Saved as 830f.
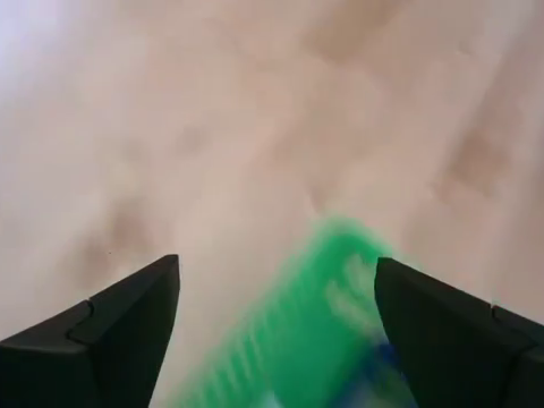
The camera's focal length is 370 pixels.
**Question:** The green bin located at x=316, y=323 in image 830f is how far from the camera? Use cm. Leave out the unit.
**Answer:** 18.9

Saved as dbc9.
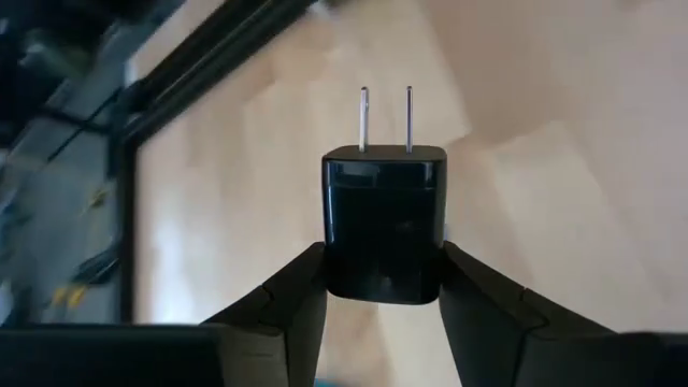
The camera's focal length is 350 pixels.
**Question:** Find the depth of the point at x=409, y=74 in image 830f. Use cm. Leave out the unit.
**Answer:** 29.1

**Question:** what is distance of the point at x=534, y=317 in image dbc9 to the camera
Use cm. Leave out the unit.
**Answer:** 6.2

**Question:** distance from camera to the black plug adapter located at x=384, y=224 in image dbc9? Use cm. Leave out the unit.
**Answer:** 8.9

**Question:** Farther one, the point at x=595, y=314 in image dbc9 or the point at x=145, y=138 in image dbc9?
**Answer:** point at x=145, y=138 in image dbc9

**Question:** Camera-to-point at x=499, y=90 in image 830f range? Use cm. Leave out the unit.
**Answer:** 29.7

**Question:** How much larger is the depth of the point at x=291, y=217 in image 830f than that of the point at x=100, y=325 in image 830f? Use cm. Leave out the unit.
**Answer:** 15.4

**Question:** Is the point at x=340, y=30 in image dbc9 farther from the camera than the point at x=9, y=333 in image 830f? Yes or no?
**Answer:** Yes

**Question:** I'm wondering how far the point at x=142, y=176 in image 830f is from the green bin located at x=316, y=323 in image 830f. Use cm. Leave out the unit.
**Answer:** 12.9

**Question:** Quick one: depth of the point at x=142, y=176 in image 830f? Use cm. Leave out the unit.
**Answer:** 21.3

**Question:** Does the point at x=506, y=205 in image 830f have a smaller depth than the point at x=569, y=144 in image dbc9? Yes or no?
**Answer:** No

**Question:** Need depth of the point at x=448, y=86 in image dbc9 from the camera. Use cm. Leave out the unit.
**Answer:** 22.6

